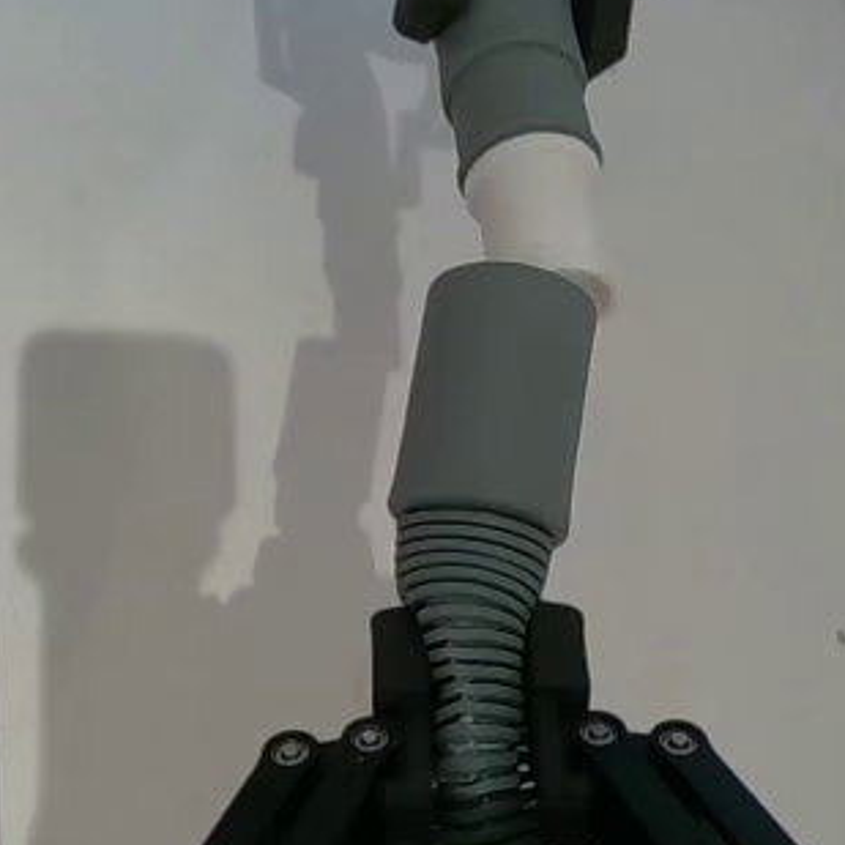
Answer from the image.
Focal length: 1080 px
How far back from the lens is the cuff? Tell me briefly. Looks like 17.5 centimetres.
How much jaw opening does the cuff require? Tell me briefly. I'd say 2.8 centimetres.
